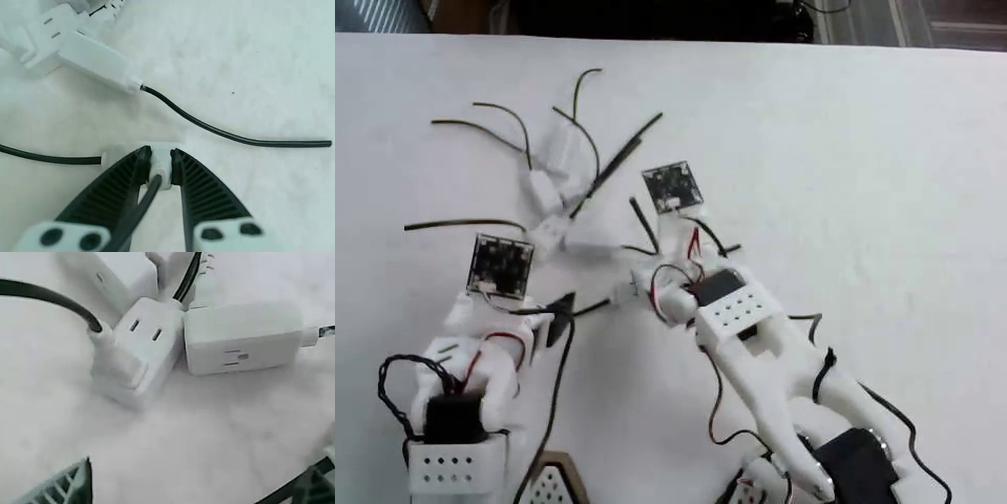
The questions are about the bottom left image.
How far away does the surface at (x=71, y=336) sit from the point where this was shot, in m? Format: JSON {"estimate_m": 0.235}
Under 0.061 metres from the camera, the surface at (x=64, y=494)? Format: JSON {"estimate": false}
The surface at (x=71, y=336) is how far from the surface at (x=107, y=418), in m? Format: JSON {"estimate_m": 0.051}
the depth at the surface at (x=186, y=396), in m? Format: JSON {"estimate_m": 0.213}
